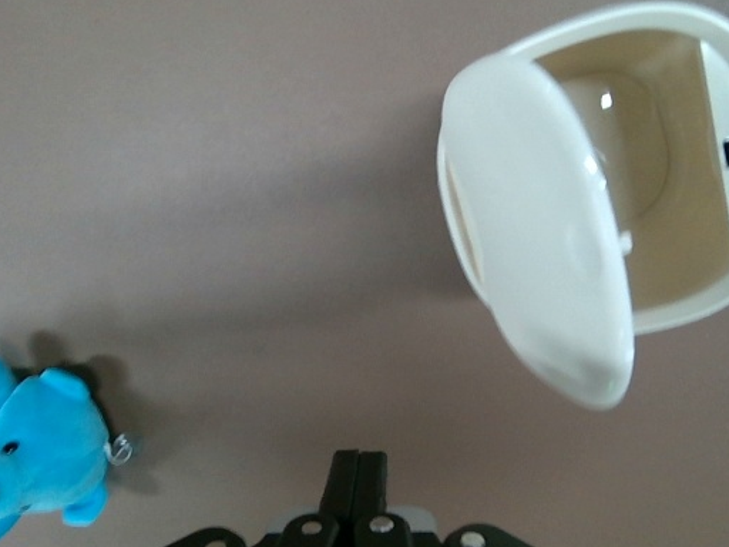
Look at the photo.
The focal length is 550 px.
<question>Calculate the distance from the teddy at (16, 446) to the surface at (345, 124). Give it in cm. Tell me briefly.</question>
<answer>Around 38.6 cm, point to point.</answer>
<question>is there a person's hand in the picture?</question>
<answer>no, there's no hand in view.</answer>
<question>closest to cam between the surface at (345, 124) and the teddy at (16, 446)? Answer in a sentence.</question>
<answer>The surface at (345, 124) is nearer the lens.</answer>
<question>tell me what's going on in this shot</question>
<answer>a white container with a tilted lid sits at the upper right, and its inside looks beige and empty. a bright blue plush toy is partly in view at the lower left. the black tips of a gripper poke in from the bottom edge.</answer>
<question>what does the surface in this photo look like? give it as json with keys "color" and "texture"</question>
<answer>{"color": "greyish brown", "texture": "smooth and plain"}</answer>
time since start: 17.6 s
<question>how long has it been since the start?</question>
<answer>17.6 seconds</answer>
